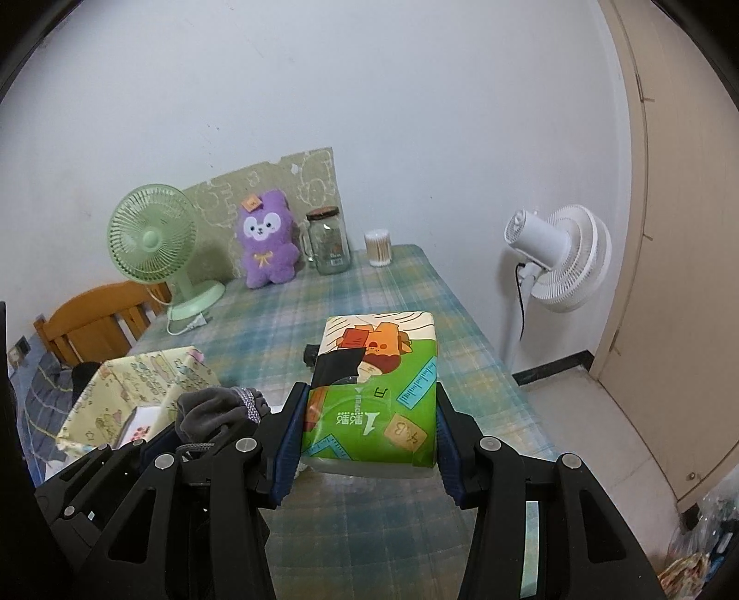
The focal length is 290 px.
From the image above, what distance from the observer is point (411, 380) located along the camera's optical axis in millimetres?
105

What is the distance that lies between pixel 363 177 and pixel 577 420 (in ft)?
3.981

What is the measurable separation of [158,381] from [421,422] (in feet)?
1.171

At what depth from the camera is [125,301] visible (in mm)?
663

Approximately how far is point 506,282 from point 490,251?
0.130 meters

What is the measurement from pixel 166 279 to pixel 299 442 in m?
0.609

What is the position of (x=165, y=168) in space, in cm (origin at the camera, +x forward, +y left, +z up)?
(52.8, 52.8, 39.1)

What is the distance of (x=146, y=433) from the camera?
27.1cm

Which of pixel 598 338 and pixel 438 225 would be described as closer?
pixel 438 225

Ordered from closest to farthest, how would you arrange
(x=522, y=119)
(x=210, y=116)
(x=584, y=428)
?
(x=210, y=116) < (x=522, y=119) < (x=584, y=428)

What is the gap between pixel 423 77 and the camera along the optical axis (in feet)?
1.623

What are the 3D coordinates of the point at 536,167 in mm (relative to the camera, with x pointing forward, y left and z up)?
(629, -486, 435)

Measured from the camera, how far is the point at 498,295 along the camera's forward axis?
0.843 meters

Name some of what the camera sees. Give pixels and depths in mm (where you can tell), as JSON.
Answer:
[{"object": "plaid-clothed counter", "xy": [397, 305]}, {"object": "wooden chair", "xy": [93, 323]}, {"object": "plush", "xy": [266, 245], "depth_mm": 590}]

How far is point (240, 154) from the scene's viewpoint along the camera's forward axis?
21.90 inches

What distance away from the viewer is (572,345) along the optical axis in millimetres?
1042

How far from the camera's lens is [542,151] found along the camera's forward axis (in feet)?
1.977

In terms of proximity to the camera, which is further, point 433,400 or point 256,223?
point 256,223
